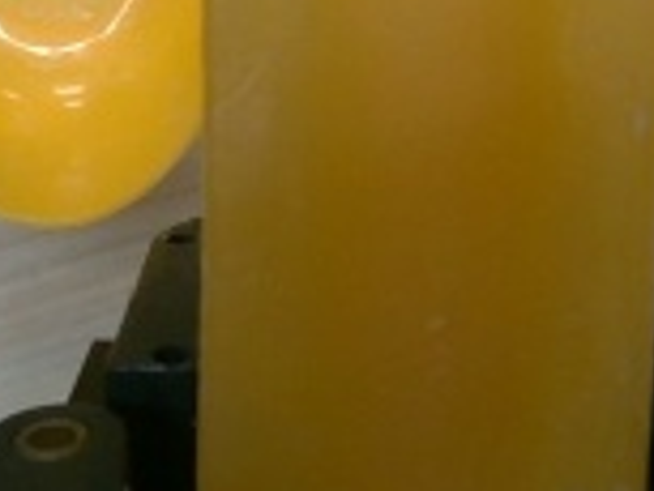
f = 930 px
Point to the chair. I can't see the chair here.
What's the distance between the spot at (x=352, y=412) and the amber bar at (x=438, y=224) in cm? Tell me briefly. ~1.4 cm
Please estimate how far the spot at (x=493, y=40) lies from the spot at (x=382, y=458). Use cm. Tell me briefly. approx 2.9 cm
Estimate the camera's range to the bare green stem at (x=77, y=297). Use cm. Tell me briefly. I can't answer that: there isn't a bare green stem in the photo.
